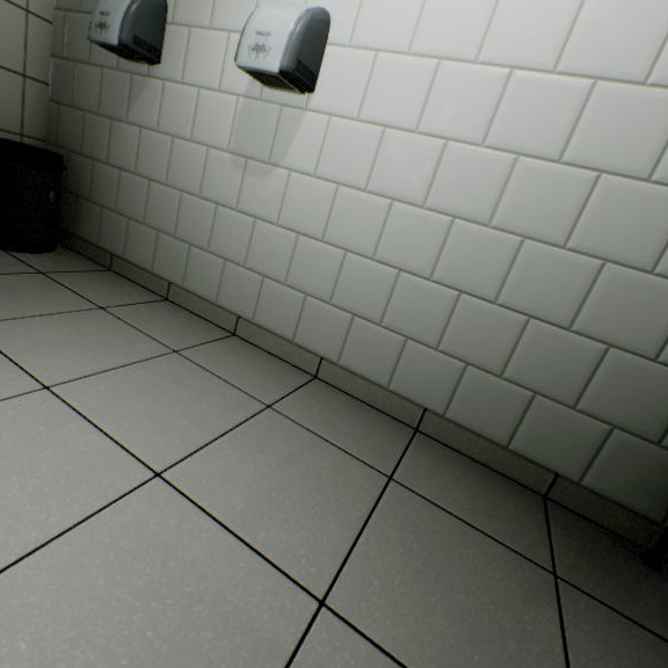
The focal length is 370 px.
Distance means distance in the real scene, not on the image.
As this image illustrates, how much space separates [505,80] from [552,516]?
1495 mm

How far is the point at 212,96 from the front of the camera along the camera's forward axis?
1.72 metres

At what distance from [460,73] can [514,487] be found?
1.51 meters

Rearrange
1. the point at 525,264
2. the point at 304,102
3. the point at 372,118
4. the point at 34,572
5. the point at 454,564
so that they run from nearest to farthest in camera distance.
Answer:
the point at 34,572, the point at 454,564, the point at 525,264, the point at 372,118, the point at 304,102

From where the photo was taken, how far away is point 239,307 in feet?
6.18

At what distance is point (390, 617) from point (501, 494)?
71cm

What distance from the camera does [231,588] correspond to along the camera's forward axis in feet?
2.52

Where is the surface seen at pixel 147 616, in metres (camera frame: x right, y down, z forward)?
(-0.34, 0.50, 0.68)

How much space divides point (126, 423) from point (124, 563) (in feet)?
1.45

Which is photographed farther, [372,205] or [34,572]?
[372,205]

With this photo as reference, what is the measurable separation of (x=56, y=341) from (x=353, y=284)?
118 centimetres

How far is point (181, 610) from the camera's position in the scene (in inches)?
27.7

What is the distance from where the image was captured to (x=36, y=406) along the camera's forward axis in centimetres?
104

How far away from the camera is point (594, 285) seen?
49.2 inches

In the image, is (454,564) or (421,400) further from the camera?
(421,400)

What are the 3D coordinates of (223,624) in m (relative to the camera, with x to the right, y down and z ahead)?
(-0.21, 0.54, 0.70)

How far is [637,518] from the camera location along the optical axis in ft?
4.31

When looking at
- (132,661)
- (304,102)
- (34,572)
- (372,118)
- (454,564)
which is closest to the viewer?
(132,661)

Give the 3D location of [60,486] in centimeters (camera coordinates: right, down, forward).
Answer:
(-63, 35, 85)

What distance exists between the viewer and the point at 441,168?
1372 mm

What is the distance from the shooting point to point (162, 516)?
861 mm

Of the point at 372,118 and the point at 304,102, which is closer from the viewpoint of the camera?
the point at 372,118

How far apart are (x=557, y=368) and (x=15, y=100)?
317 cm
